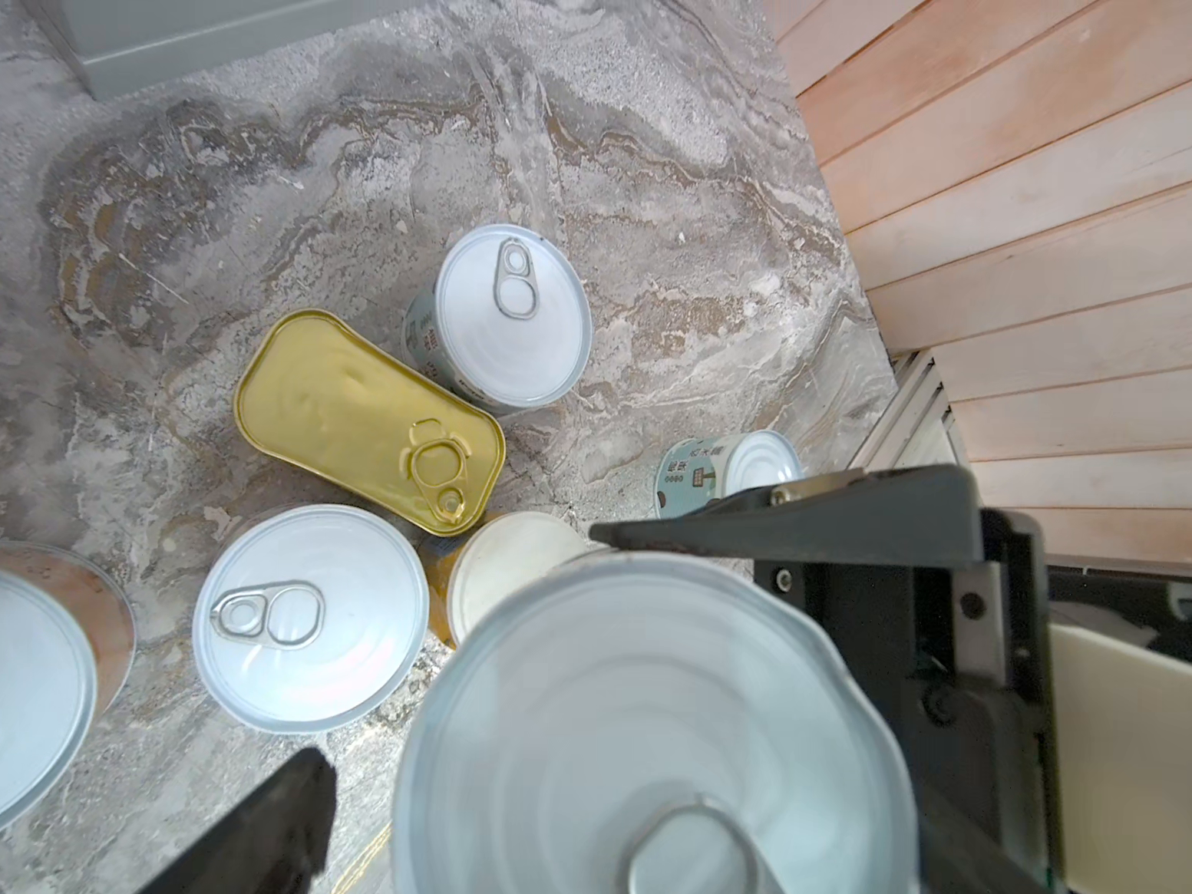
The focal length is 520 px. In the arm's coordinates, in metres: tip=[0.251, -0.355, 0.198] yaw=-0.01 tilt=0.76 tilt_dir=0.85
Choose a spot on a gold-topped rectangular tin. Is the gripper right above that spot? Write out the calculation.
Gold-topped rectangular tin: pixel (353, 417)
Where the gripper would land: (405, 640)
Error right in the picture ≈ -0.020 m
Error up in the picture ≈ 0.081 m
Picture right, in the arm's axes = (cos(yaw), sin(yaw)) = (cos(-0.01), sin(-0.01)) = (1.000, -0.010)
Picture up, in the arm's axes = (-sin(yaw), cos(yaw)) = (0.010, 1.000)
Move = error right · picture right + error up · picture up = -0.020 · (1.000, -0.010) + 0.081 · (0.010, 1.000) = (-0.019, 0.081) m
New position = tip + move = (0.251, -0.355) + (-0.019, 0.081) = (0.232, -0.274) m
Distance to move = √((-0.019)² + 0.081²) = 0.083 m
Lined up (within 0.02 m)? 0.083 ≥ 0.02, so no
